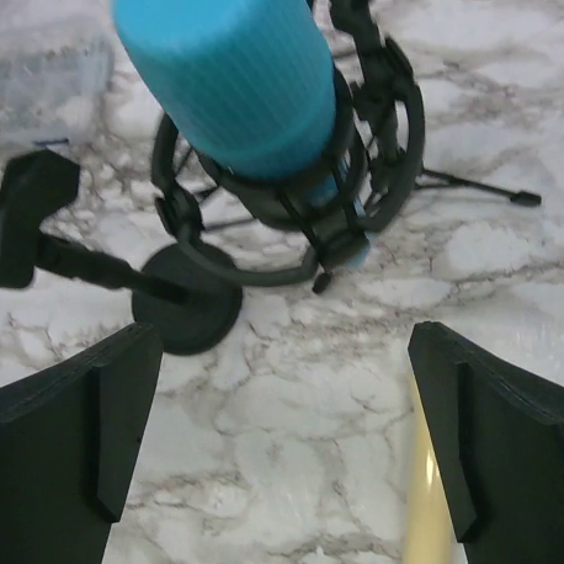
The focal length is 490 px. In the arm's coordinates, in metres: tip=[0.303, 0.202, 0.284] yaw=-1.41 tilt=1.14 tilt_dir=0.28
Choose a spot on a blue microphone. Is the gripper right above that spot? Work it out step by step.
Blue microphone: at (234, 79)
Going straight down, the gripper lands at: (384, 372)
Offset right in the image ≈ 0.009 m (measured in the arm's xy plane; from this camera angle, the point appears left of the landing spot)
Offset up in the image ≈ 0.047 m
Image right, in the arm's axes = (cos(yaw), sin(yaw)) = (cos(-1.41), sin(-1.41)) = (0.160, -0.987)
Image up, in the arm's axes = (-sin(yaw), cos(yaw)) = (0.987, 0.160)
Move = offset right * image right + offset up * image up = 0.009 * (0.160, -0.987) + 0.047 * (0.987, 0.160) = (0.048, -0.001) m
Target = tip + move = (0.303, 0.202) + (0.048, -0.001) = (0.351, 0.201) m
Length of the move = sqrt(0.048^2 + (-0.001)^2) = 0.048 m
Lined up (within 0.02 m)? 0.048 >= 0.02, so no
